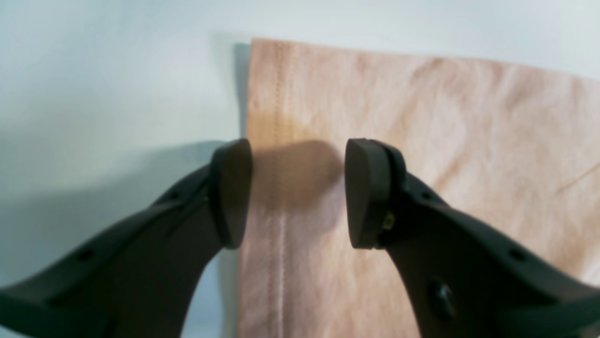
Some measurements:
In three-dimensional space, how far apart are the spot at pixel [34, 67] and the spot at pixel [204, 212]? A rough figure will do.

13 centimetres

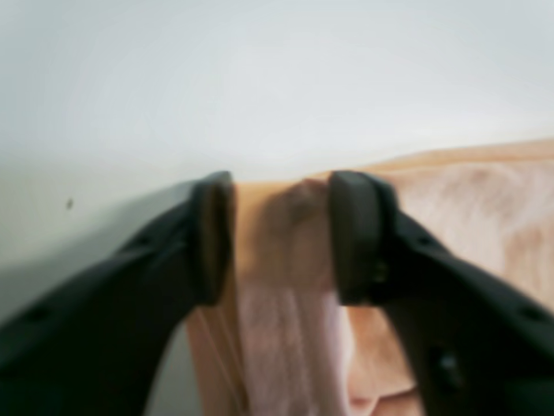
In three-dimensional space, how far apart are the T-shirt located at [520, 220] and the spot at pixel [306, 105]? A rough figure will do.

9 centimetres

